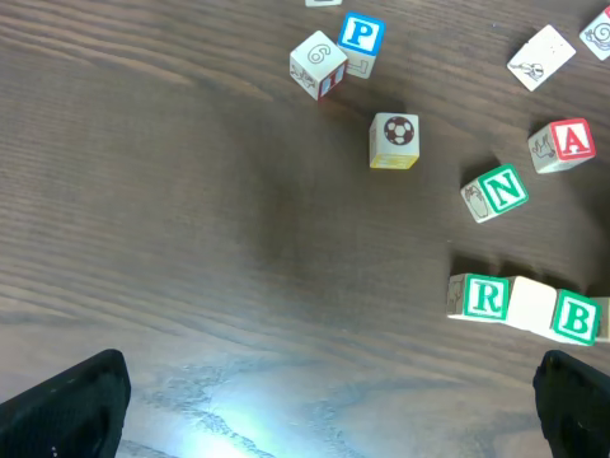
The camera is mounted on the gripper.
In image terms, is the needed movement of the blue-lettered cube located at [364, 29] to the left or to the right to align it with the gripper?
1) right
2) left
2
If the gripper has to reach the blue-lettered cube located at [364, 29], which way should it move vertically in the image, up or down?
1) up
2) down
1
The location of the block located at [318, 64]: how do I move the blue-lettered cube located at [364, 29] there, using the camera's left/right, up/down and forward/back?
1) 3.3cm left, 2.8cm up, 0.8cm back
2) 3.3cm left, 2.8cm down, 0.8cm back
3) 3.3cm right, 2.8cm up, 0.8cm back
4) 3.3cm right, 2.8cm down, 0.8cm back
2
